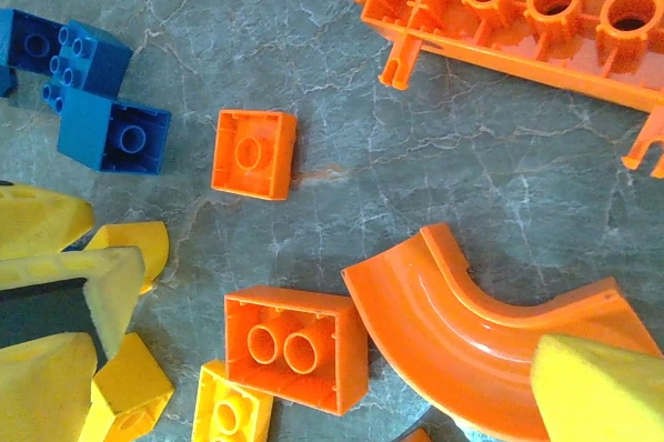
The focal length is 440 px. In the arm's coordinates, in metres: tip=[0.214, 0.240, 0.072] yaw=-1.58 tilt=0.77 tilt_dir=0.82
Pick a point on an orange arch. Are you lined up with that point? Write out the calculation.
Orange arch: pixel (464, 329)
Spot straight below the gripper: (398, 314)
Error right in the picture ≈ 0.018 m
Error up in the picture ≈ -0.003 m
Picture right, in the arm's axes = (cos(yaw), sin(yaw)) = (cos(-1.58), sin(-1.58)) = (-0.009, -1.000)
Picture up, in the arm's axes = (-sin(yaw), cos(yaw)) = (1.000, -0.009)
Move = error right × picture right + error up × picture up = 0.018 × (-0.009, -1.000) + (-0.003) × (1.000, -0.009) = (-0.003, -0.018) m
Goal = tip + move = (0.214, 0.240) + (-0.003, -0.018) = (0.211, 0.222) m
Distance to move = √((-0.003)² + (-0.018)²) = 0.018 m
Lined up (within 0.02 m)? 0.018 < 0.02, so yes
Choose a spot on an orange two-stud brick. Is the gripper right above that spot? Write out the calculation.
Orange two-stud brick: pixel (291, 350)
Spot straight below the gripper: (398, 314)
Error right in the picture ≈ -0.036 m
Error up in the picture ≈ -0.015 m
Picture right, in the arm's axes = (cos(yaw), sin(yaw)) = (cos(-1.58), sin(-1.58)) = (-0.009, -1.000)
Picture up, in the arm's axes = (-sin(yaw), cos(yaw)) = (1.000, -0.009)
Move = error right × picture right + error up × picture up = -0.036 × (-0.009, -1.000) + (-0.015) × (1.000, -0.009) = (-0.015, 0.036) m
Goal = tip + move = (0.214, 0.240) + (-0.015, 0.036) = (0.199, 0.276) m
Distance to move = √((-0.015)² + 0.036²) = 0.039 m
Lined up (within 0.02 m)? 0.039 ≥ 0.02, so no
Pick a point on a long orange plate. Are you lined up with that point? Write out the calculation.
Long orange plate: pixel (520, 6)
Spot straight below the gripper: (398, 314)
Error right in the picture ≈ 0.034 m
Error up in the picture ≈ 0.083 m
Picture right, in the arm's axes = (cos(yaw), sin(yaw)) = (cos(-1.58), sin(-1.58)) = (-0.009, -1.000)
Picture up, in the arm's axes = (-sin(yaw), cos(yaw)) = (1.000, -0.009)
Move = error right × picture right + error up × picture up = 0.034 × (-0.009, -1.000) + 0.083 × (1.000, -0.009) = (0.083, -0.035) m
Goal = tip + move = (0.214, 0.240) + (0.083, -0.035) = (0.297, 0.205) m
Distance to move = √(0.083² + (-0.035)²) = 0.090 m
Lined up (within 0.02 m)? 0.090 ≥ 0.02, so no
